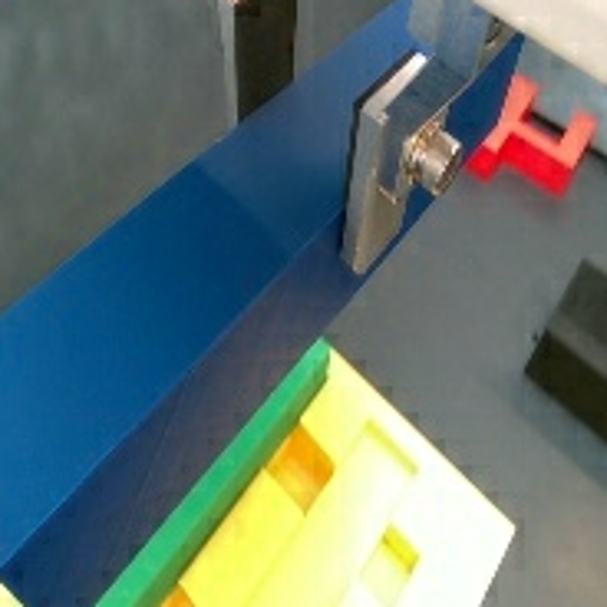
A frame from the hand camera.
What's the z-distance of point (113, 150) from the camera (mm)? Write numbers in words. Four hundred fifteen millimetres.
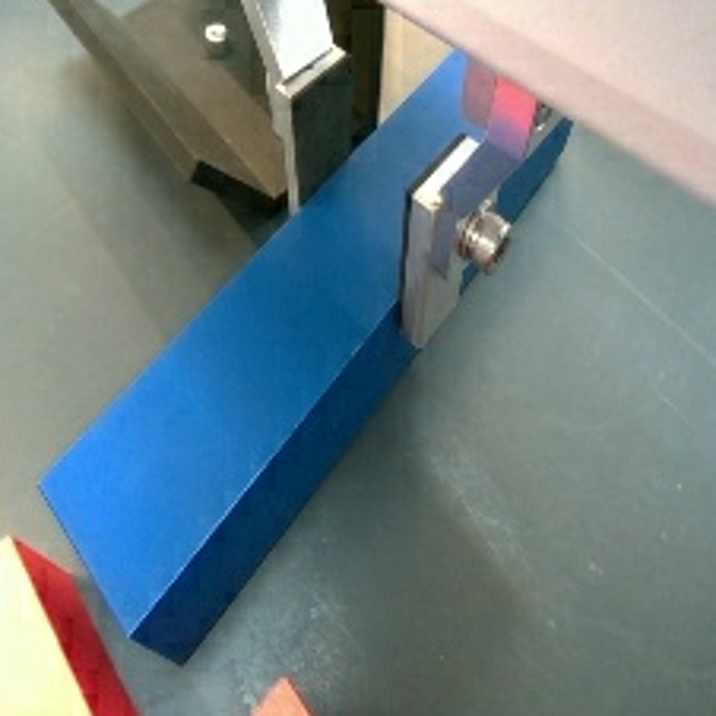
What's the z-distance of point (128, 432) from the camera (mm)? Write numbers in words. One hundred thirteen millimetres.
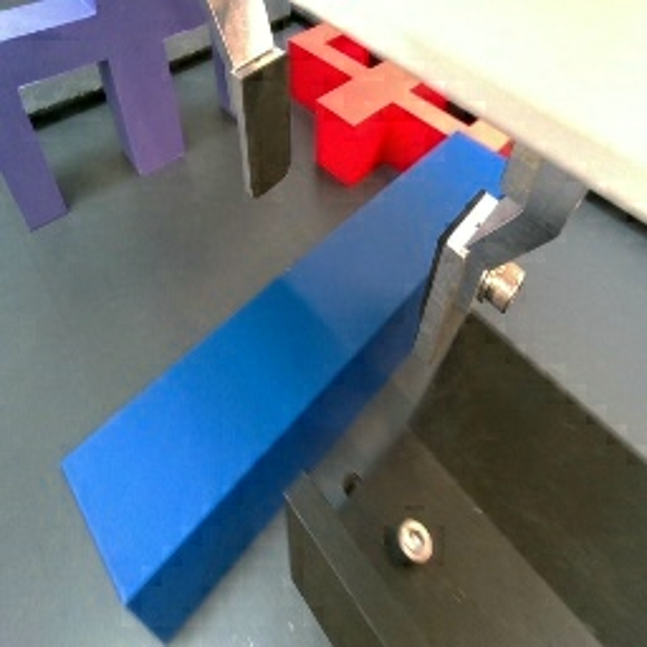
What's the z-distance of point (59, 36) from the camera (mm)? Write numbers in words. One hundred eighty-one millimetres.
